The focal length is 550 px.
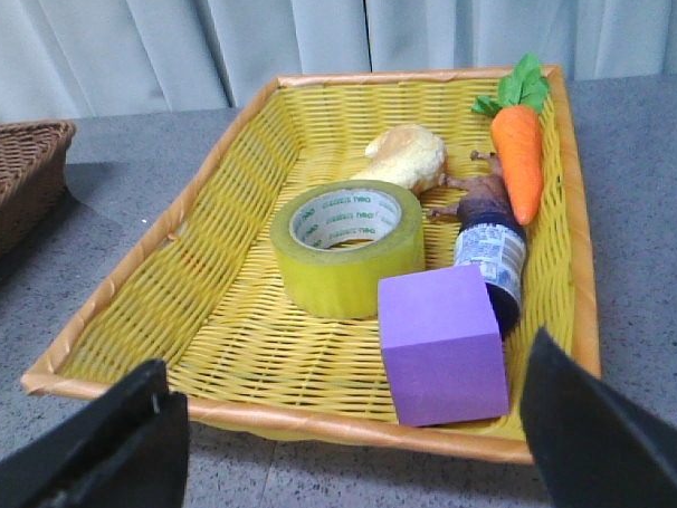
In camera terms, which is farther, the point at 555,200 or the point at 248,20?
the point at 248,20

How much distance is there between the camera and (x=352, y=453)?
316mm

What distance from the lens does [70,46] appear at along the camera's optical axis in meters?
0.708

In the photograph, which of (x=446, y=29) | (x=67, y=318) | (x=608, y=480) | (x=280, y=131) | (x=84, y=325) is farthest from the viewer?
(x=446, y=29)

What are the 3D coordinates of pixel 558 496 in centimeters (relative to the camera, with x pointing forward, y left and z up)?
(10.0, -3.9, -4.3)

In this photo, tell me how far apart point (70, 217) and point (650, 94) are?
0.625 m

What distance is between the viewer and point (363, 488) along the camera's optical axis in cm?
29.9

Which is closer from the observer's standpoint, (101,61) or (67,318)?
(67,318)

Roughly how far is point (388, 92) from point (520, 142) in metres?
0.162

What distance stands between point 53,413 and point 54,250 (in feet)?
0.652

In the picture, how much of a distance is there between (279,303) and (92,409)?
31.7 centimetres

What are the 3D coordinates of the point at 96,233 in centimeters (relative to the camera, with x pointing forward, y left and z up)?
(52.9, 23.1, 1.9)

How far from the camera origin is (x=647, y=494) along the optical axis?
7.2 cm

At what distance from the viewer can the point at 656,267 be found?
39.7 cm

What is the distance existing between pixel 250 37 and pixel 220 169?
279 mm

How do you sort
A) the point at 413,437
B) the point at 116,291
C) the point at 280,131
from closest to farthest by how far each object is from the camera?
the point at 413,437, the point at 116,291, the point at 280,131

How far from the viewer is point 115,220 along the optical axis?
1.787 feet

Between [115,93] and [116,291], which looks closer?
[116,291]

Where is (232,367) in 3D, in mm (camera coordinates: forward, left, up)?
(363, 69, -75)

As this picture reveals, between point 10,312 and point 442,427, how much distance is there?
0.364m

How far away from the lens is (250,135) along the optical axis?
0.515 metres

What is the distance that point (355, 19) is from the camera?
636 millimetres

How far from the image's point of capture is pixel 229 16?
65.6 centimetres
